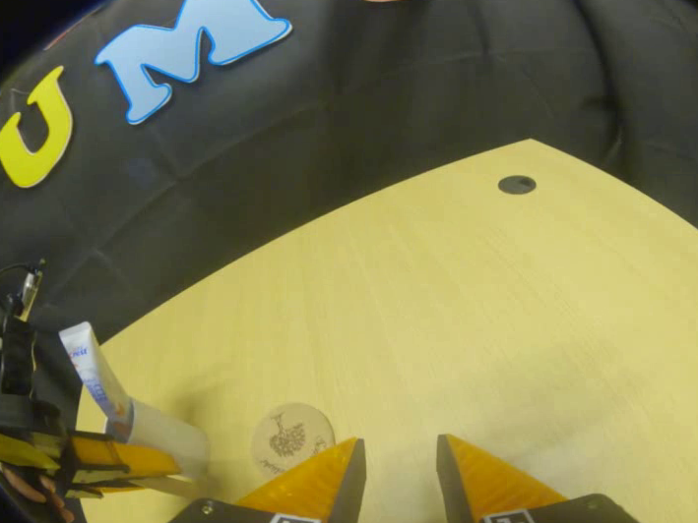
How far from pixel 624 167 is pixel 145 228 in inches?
38.84

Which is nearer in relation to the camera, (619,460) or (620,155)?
(619,460)

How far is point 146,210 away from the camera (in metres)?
0.52

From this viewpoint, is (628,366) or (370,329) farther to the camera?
(370,329)

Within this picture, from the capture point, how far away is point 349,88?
0.46 m

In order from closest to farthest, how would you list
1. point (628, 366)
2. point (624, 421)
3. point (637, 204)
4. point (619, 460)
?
point (619, 460) < point (624, 421) < point (628, 366) < point (637, 204)

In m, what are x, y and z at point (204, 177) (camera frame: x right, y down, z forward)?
(-0.263, -0.176, 0.509)

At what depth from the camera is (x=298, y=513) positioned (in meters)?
0.07

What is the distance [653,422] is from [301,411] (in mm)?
309

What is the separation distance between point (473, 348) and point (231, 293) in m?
0.40

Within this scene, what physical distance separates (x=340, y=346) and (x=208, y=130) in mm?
452

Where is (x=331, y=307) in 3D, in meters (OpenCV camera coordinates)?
(-0.022, 0.061, 0.370)

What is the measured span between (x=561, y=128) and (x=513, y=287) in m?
0.49

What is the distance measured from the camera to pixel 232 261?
2.033 ft

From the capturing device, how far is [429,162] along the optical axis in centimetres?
56.1

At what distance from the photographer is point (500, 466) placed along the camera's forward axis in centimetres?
8.8

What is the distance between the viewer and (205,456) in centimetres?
25.9

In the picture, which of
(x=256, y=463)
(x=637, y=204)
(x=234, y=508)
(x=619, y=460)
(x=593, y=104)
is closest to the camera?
(x=234, y=508)

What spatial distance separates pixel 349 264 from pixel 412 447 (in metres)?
0.28

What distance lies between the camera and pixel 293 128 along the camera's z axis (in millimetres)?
487

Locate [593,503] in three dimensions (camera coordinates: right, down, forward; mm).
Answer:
(68, 79, 43)

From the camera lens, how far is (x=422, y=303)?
31.4 cm

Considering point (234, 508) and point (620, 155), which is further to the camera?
point (620, 155)
